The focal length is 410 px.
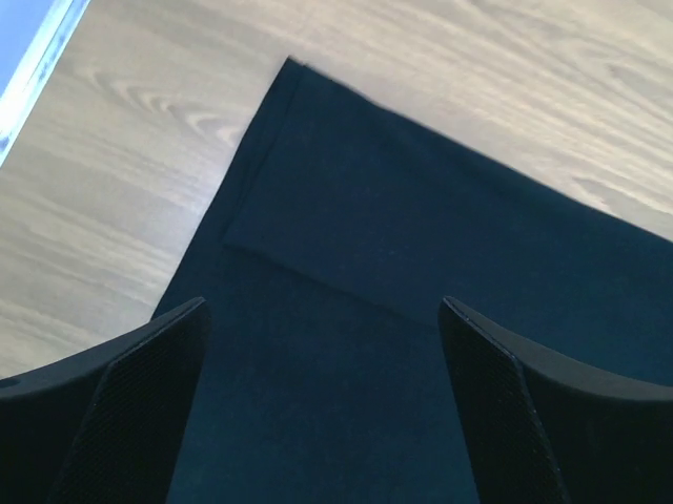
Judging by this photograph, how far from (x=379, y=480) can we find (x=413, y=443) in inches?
1.33

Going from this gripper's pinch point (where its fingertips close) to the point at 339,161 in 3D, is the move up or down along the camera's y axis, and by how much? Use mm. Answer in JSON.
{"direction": "up", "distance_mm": 83}

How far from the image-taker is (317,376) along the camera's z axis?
27.5 cm

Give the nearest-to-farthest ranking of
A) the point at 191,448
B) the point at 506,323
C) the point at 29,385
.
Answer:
the point at 29,385, the point at 191,448, the point at 506,323

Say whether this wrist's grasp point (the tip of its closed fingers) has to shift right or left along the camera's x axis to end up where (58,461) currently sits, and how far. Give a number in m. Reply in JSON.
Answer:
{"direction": "left", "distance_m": 0.043}

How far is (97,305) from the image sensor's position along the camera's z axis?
0.860ft

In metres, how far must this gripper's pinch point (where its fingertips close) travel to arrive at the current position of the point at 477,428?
0.066

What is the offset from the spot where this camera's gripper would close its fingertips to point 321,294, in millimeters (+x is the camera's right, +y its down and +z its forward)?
(-7, 8, 129)

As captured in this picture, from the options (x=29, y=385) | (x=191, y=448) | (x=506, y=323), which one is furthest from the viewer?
(x=506, y=323)

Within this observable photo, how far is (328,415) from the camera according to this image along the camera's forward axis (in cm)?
27.5

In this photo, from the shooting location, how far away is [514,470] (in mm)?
87

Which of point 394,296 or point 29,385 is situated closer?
point 29,385

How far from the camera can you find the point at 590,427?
6.0 centimetres

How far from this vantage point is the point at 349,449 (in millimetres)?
276

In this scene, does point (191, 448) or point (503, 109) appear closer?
point (191, 448)

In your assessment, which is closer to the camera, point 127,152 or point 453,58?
point 127,152

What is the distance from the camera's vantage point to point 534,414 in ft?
0.255

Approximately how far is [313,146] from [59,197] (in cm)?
16.8

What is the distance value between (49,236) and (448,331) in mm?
256

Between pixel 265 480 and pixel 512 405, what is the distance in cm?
23.1

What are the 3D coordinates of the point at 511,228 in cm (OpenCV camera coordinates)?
(12.4, -2.1, 29.7)

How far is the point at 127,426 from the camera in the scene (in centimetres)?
9.3

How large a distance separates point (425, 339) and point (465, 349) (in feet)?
0.556

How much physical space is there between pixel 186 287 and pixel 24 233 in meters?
0.107

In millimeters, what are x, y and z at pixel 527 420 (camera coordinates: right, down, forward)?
(37, 32, 81)

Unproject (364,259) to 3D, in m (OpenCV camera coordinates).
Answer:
(0.017, 0.001, 0.283)

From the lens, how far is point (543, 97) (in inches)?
12.07
